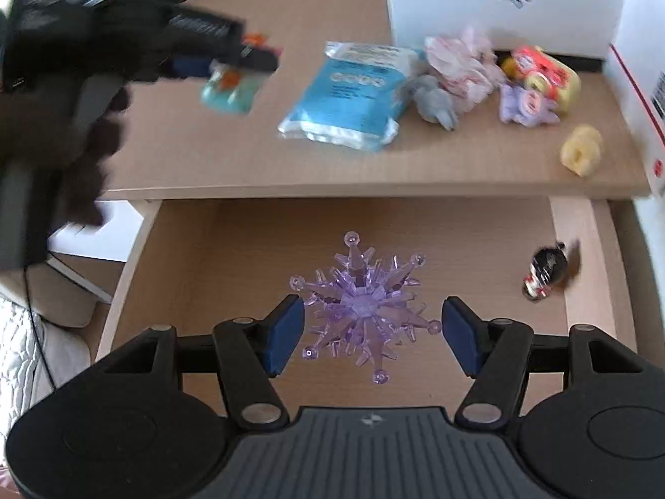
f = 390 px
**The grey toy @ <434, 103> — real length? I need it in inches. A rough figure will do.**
2in

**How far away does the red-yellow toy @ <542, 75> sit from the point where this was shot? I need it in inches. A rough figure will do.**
11in

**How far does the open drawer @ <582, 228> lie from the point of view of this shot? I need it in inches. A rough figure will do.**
11in

